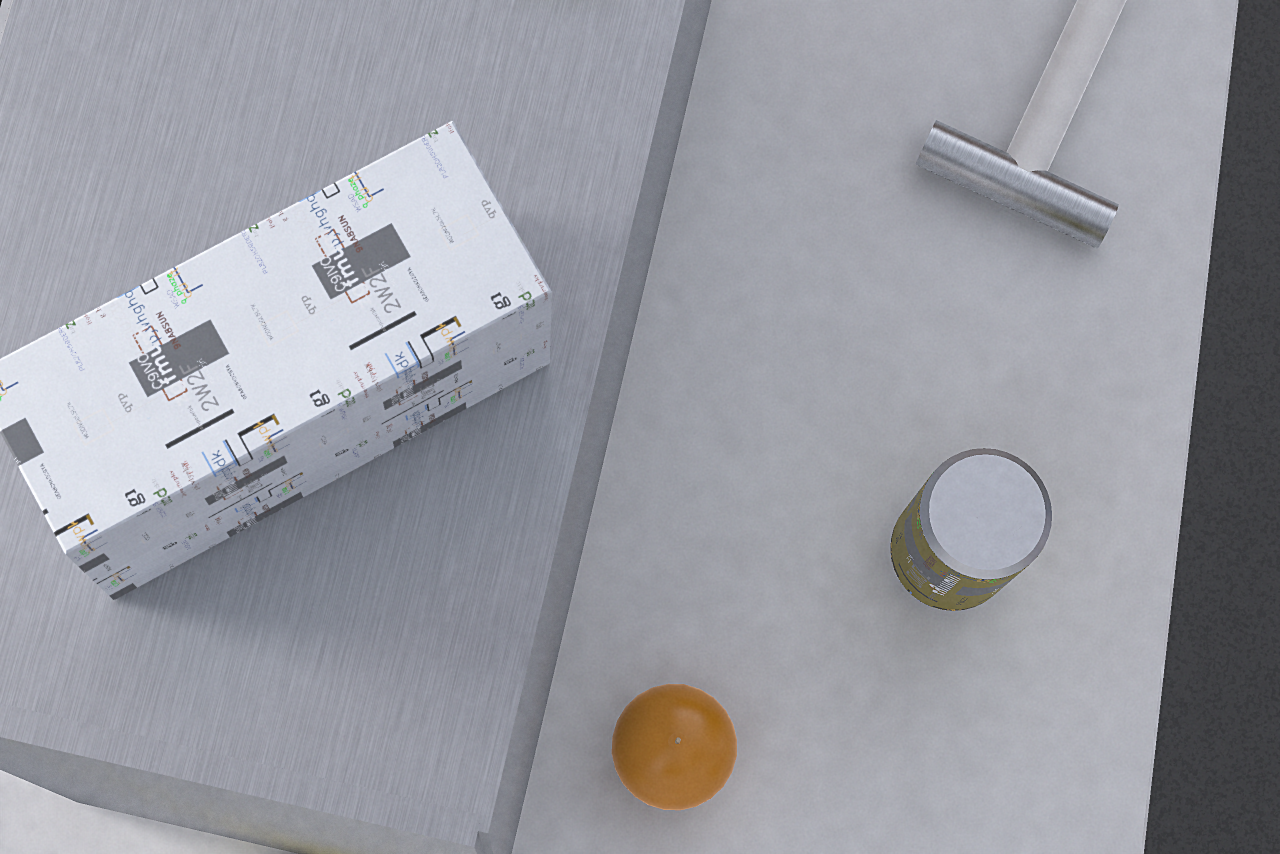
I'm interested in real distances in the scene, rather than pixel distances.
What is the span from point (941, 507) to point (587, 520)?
184mm

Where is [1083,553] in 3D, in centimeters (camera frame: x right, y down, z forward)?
(23.9, 6.8, 147.6)

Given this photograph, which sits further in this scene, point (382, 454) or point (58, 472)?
point (382, 454)

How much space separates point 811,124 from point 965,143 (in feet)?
0.287

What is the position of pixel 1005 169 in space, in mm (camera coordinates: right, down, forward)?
(199, -140, 1490)

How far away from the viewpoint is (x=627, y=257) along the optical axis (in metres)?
1.008

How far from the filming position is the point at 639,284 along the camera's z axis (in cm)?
134.4

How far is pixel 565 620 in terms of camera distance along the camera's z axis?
4.708 feet

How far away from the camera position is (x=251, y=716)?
929 mm

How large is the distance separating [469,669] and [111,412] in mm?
163

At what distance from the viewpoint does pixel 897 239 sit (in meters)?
1.507

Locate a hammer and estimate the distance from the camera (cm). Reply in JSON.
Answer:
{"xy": [1038, 138], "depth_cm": 149.6}

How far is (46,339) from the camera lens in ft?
2.787

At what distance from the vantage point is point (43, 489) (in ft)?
2.755

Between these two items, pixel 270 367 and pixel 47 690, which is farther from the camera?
pixel 47 690

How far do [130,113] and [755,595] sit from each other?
58.6cm

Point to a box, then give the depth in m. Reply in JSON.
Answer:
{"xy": [274, 362], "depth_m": 0.851}

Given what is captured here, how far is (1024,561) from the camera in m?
1.351

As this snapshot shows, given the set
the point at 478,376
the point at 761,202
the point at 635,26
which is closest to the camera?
the point at 478,376
